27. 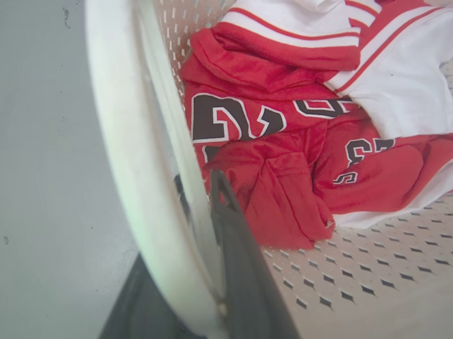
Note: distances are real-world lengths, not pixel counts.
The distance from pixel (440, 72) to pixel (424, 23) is 52 millimeters.
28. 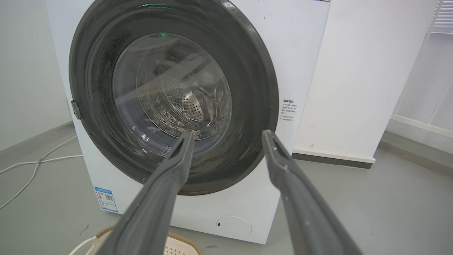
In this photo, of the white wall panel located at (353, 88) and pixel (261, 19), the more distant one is the white wall panel located at (353, 88).
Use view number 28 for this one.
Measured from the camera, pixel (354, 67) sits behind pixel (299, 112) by 449 millimeters.
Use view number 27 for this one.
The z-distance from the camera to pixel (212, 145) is 218 millimeters.
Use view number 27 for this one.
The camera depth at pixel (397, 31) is 223 millimeters.
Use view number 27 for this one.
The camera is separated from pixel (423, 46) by 227 millimeters.
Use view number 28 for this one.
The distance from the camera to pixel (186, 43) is 369 millimeters.
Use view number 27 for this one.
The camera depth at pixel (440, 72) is 235 millimeters.
